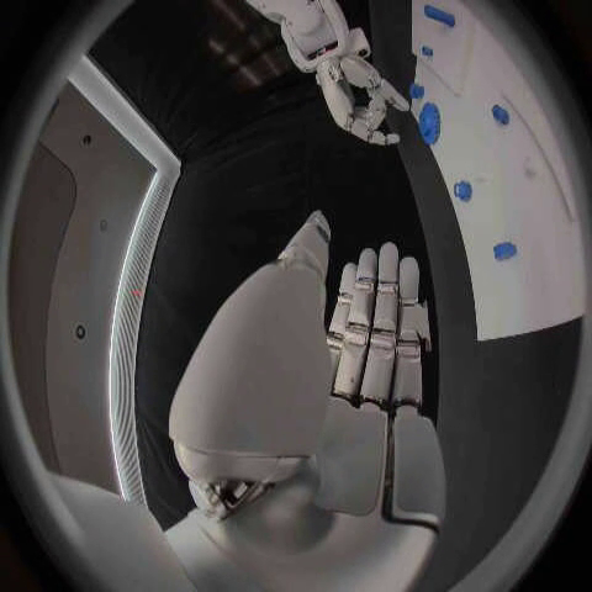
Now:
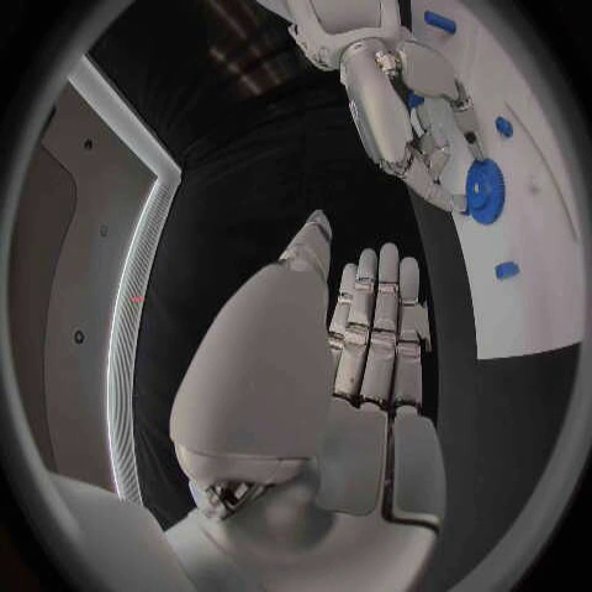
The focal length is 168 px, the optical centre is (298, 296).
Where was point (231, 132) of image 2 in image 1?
[230, 124]
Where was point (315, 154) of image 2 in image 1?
[315, 146]
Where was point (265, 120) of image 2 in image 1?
[265, 112]
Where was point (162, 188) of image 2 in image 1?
[161, 180]
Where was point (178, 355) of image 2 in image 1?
[179, 348]
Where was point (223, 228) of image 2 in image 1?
[224, 220]
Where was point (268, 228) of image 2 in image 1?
[269, 219]
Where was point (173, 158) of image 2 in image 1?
[172, 150]
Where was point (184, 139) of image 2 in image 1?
[183, 133]
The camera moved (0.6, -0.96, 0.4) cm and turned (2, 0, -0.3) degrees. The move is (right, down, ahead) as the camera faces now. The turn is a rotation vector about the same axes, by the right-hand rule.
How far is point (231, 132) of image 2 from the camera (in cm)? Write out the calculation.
Match in image 1: (230, 124)
Lens distortion: too large to triangulate
Depth ≈ 104.9 cm
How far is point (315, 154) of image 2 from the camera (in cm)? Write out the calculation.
Match in image 1: (315, 146)
Lens distortion: too large to triangulate
Depth ≈ 81.1 cm
